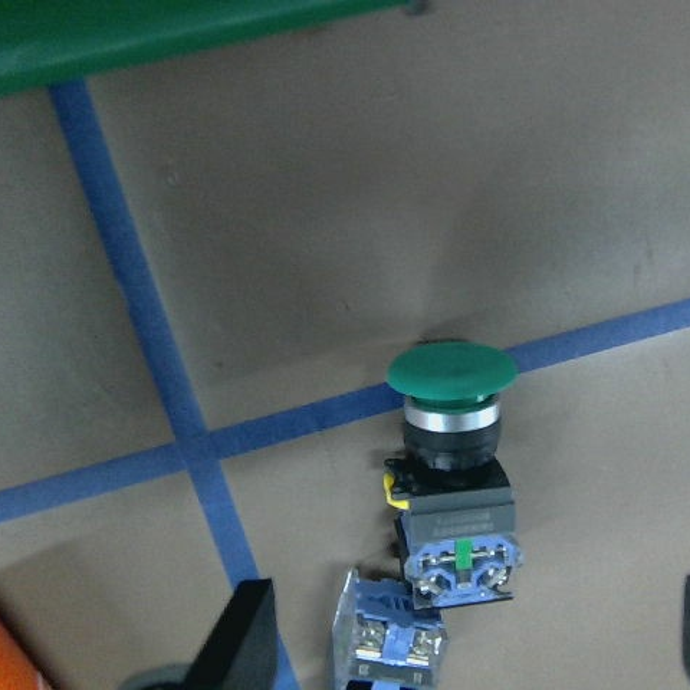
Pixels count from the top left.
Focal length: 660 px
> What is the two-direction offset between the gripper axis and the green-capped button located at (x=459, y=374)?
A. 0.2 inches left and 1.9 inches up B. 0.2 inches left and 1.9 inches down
A. 0.2 inches left and 1.9 inches up
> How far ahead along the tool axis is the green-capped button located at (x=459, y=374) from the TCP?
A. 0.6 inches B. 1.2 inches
B. 1.2 inches
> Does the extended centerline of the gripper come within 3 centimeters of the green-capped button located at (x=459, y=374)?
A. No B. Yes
A. No
